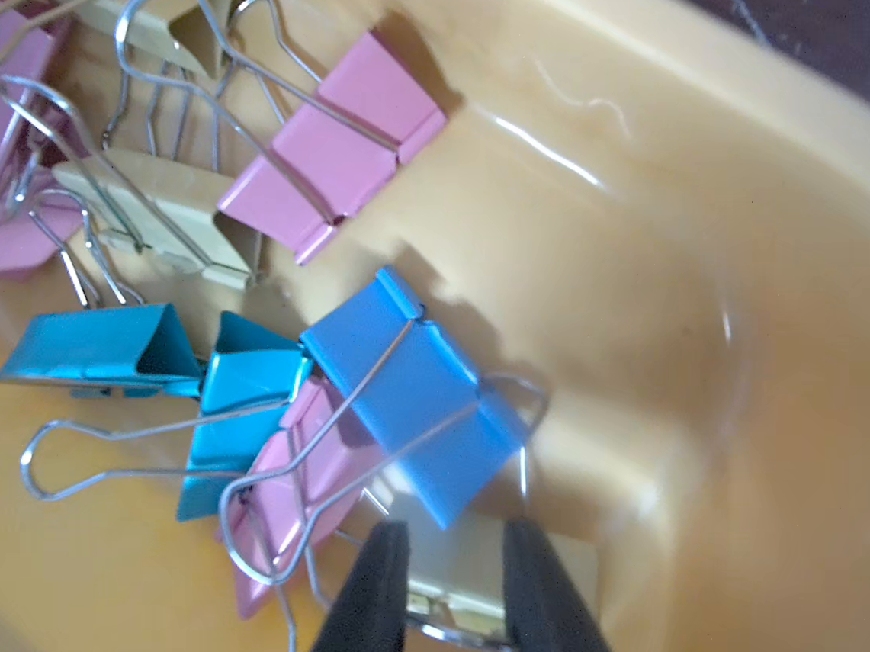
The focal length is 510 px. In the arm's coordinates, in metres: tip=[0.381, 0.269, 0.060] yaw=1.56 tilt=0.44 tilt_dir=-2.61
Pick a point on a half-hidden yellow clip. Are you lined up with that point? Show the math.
Half-hidden yellow clip: pixel (458, 573)
Going straight down, the gripper lands at: (461, 489)
Offset right in the picture ~ 0.000 m
Offset up in the picture ~ -0.017 m
Picture right, in the arm's axes = (cos(yaw), sin(yaw)) = (cos(1.56), sin(1.56)) = (0.011, 1.000)
Picture up, in the arm's axes = (-sin(yaw), cos(yaw)) = (-1.000, 0.011)
Move = offset right * picture right + offset up * picture up = 0.000 * (0.011, 1.000) + (-0.017) * (-1.000, 0.011) = (0.017, 0.000) m
Target = tip + move = (0.381, 0.269) + (0.017, 0.000) = (0.398, 0.269) m
Length of the move = sqrt(0.017**2 + 0.000**2) = 0.017 m
Lined up (within 0.02 m)? 0.017 < 0.02, so yes
